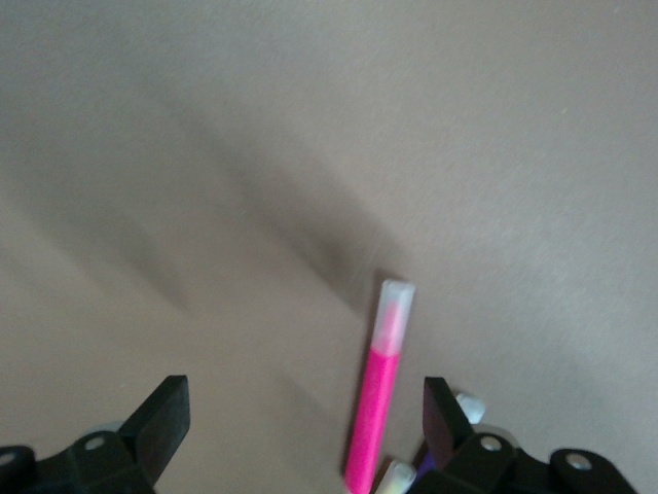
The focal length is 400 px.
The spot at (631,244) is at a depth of 18.2 centimeters.
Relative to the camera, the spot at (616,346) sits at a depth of 19.6 centimeters.
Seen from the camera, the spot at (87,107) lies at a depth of 18.8 centimeters.
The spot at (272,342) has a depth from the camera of 21.4 centimeters.
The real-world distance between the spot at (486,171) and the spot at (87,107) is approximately 18.9 centimeters.
